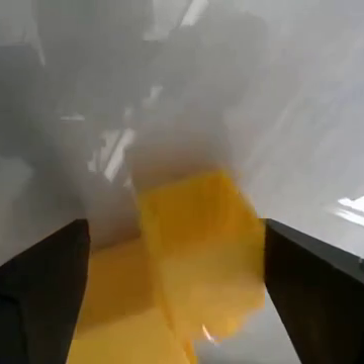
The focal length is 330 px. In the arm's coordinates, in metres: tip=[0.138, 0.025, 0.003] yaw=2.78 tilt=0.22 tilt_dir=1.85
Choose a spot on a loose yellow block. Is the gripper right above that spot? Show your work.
Loose yellow block: pixel (197, 243)
Where the gripper would land: (172, 238)
Error right in the image: about 0.004 m
Error up in the image: about 0.009 m
Image right, in the arm's axes = (cos(yaw), sin(yaw)) = (cos(2.78), sin(2.78)) = (-0.935, 0.354)
Image up, in the arm's axes = (-sin(yaw), cos(yaw)) = (-0.354, -0.935)
Move = error right * image right + error up * image up = 0.004 * (-0.935, 0.354) + 0.009 * (-0.354, -0.935) = (-0.007, -0.007) m
New position = tip + move = (0.138, 0.025) + (-0.007, -0.007) = (0.131, 0.018) m
Distance to move = sqrt((-0.007)^2 + (-0.007)^2) = 0.010 m
Lined up (within 0.02 m)? 0.010 < 0.02, so yes
